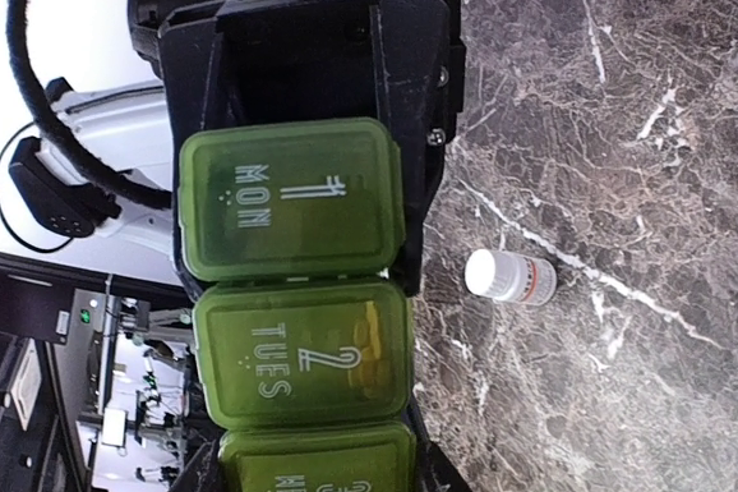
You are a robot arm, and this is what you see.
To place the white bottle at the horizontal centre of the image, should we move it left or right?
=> left
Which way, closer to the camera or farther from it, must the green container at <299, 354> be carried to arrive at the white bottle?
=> farther
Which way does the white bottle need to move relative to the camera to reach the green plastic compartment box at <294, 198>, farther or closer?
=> closer
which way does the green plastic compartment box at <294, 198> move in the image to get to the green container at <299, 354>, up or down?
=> down
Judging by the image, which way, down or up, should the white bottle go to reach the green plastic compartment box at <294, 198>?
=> up
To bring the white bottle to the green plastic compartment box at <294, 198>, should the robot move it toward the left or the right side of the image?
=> left
